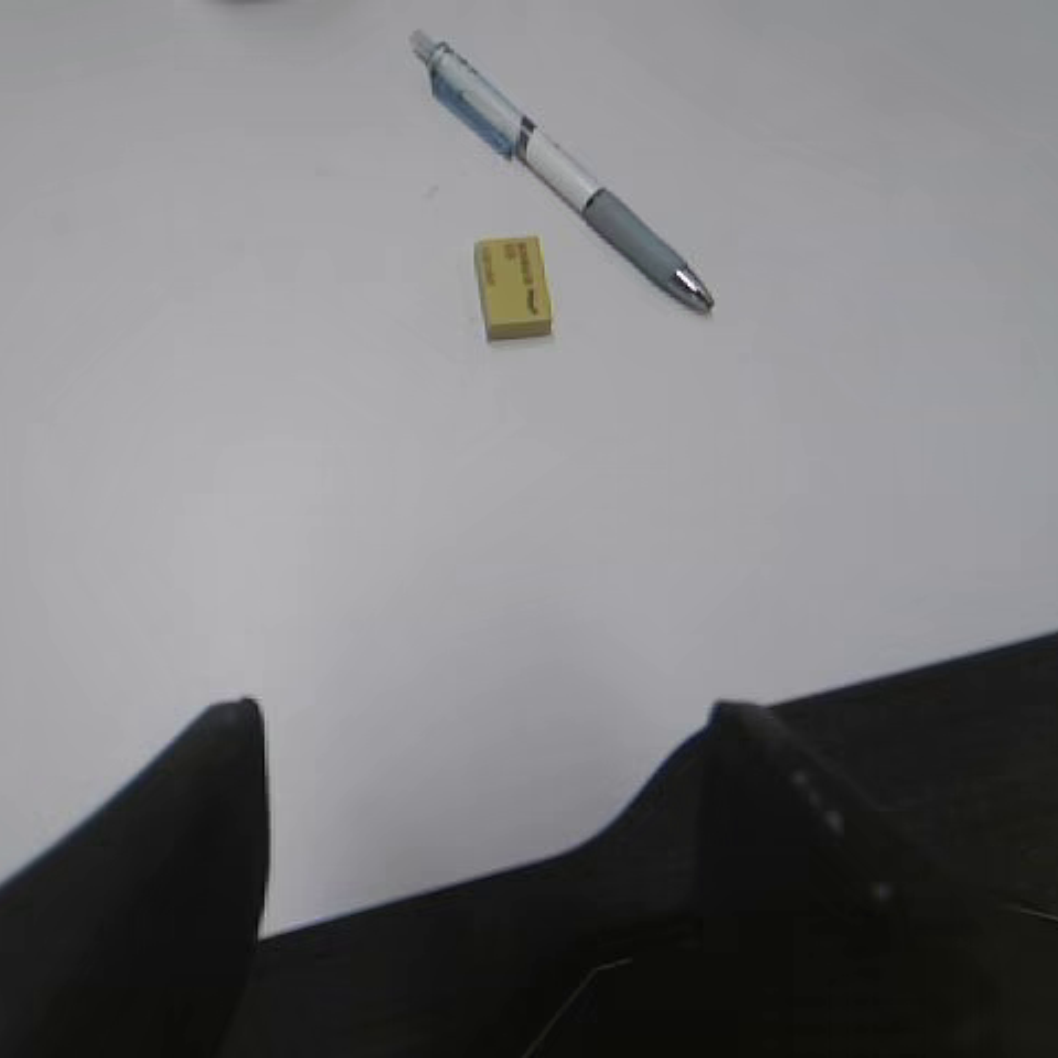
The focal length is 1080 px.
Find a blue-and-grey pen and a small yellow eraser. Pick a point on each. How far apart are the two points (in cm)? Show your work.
Blue-and-grey pen: at (459, 87), depth ≈ 38.6 cm
Small yellow eraser: at (516, 307), depth ≈ 35.1 cm
Difference in the image plane ≈ 8.6 cm
Depth difference = 38.6 - 35.1 = 3.5 cm
Total distance = sqrt(difference in the image plane^2 + depth difference^2) = sqrt(8.6^2 + 3.5^2) = 9.3 cm
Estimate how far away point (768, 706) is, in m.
0.32
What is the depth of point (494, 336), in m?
0.36
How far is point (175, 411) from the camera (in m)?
0.34
